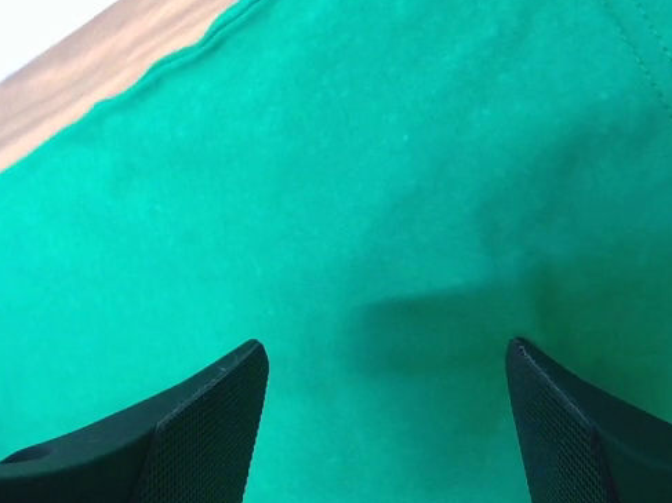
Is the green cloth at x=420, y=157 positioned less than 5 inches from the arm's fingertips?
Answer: Yes.
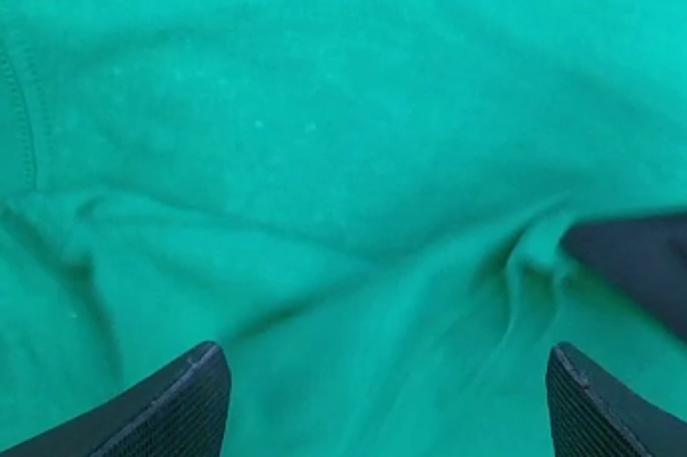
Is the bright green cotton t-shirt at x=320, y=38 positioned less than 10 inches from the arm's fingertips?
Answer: Yes.
